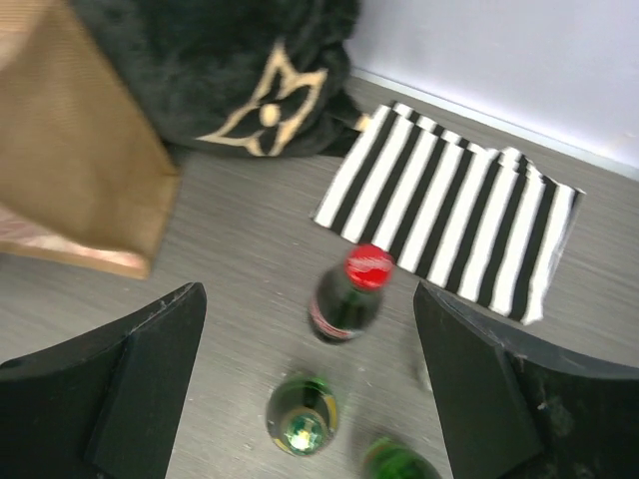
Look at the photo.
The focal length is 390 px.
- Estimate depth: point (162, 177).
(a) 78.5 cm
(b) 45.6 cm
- b
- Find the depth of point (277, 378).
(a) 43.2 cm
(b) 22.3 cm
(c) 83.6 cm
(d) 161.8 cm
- a
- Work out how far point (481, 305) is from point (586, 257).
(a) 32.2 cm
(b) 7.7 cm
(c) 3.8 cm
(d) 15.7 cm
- d
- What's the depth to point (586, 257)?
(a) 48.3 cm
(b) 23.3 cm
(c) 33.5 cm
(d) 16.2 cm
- a
